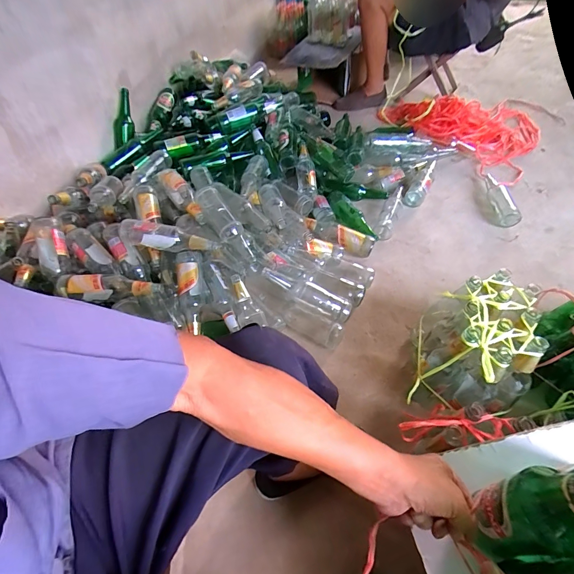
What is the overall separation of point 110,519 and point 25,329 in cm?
29.9

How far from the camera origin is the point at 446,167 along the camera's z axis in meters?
1.295

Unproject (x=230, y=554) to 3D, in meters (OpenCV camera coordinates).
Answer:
(-0.108, 0.509, 0.641)

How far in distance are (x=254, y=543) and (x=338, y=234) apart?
0.785 metres

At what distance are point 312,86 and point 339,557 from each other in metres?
1.940

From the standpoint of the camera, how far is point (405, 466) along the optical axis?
342 mm

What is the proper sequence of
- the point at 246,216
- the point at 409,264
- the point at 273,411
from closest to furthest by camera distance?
the point at 273,411
the point at 246,216
the point at 409,264

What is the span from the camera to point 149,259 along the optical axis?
0.939 meters

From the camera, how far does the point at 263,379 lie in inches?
11.81

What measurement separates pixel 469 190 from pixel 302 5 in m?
1.648

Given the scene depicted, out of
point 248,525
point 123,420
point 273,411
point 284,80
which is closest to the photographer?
point 123,420

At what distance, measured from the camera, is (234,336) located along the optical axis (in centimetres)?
38.7

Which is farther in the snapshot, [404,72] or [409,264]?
[404,72]

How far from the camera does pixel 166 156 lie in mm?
1110

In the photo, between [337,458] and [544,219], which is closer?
[337,458]

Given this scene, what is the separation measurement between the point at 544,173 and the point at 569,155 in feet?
0.597

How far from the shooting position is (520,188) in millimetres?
1228

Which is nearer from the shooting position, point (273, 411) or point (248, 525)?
point (273, 411)

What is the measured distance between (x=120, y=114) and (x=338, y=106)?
3.209 feet

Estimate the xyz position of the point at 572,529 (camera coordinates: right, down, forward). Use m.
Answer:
(0.241, 0.204, 0.284)

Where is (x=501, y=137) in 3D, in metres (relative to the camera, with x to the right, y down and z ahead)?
(0.877, -0.609, 1.372)

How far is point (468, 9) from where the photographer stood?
4.183 ft

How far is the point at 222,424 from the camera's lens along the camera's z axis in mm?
294
